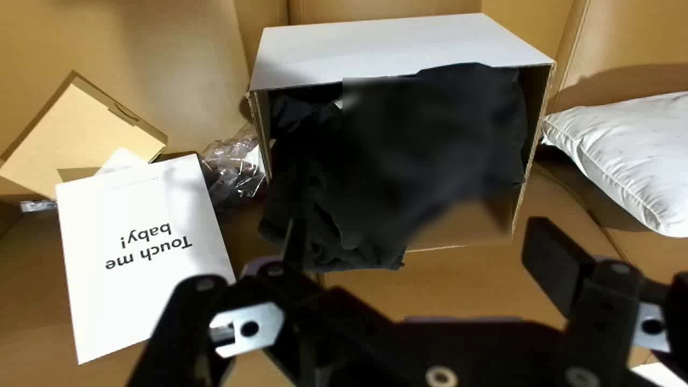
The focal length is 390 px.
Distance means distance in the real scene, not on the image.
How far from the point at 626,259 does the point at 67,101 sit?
1.018 meters

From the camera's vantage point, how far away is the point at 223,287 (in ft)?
0.353

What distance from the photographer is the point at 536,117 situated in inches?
21.58

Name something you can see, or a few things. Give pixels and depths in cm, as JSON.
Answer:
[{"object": "box", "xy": [398, 51], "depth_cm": 55.4}, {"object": "clothes", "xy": [441, 129], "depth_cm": 44.7}]

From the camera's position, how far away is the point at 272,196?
55.9 centimetres

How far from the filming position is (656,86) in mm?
906

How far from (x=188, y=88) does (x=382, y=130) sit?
0.412 meters

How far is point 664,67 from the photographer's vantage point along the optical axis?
888 millimetres

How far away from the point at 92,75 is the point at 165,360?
0.709 meters

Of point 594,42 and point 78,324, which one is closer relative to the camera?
point 78,324

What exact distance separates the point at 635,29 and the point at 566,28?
166mm

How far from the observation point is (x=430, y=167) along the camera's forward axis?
43.3 centimetres

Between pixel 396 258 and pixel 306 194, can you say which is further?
pixel 396 258

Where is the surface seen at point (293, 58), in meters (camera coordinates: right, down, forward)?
(-0.074, -0.190, 0.551)

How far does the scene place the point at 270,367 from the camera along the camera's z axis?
1.924 feet

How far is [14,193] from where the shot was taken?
721 millimetres

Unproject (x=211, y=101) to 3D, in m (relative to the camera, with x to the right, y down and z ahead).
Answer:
(-0.242, -0.166, 0.708)

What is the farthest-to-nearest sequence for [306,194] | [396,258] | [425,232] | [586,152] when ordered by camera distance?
[586,152]
[425,232]
[396,258]
[306,194]
